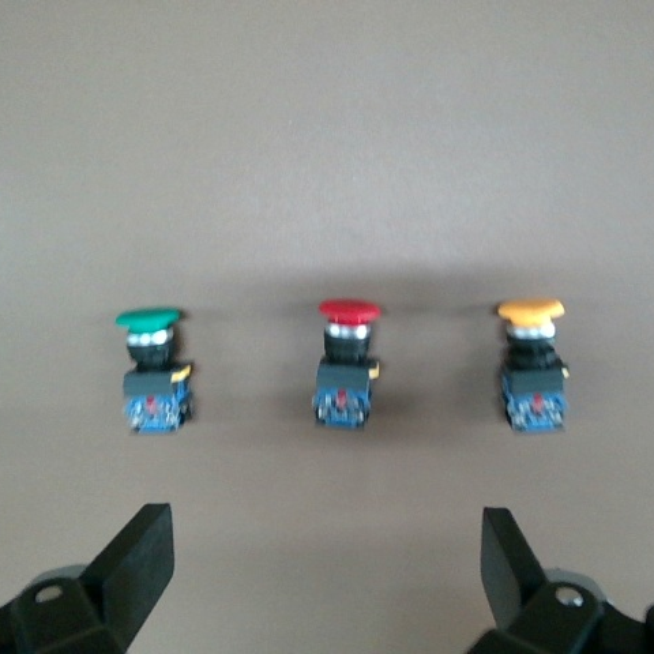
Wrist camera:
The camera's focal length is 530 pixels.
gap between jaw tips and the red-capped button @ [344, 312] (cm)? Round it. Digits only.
17
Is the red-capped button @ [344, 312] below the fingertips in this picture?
no
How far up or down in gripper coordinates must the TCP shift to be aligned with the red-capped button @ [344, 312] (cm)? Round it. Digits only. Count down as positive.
-5
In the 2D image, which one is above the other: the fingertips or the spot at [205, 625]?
the fingertips
